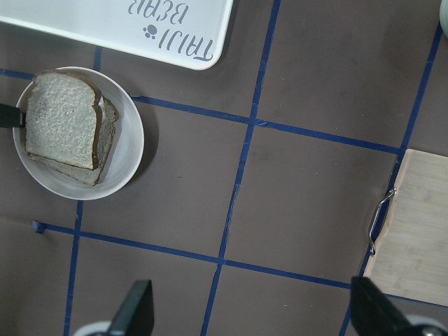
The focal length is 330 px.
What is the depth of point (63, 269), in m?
0.559
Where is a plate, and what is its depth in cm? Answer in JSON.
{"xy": [127, 152], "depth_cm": 50.6}
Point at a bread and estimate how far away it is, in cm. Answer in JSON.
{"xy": [64, 115], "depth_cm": 45.7}
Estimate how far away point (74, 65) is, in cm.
48.9
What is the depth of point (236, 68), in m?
0.480
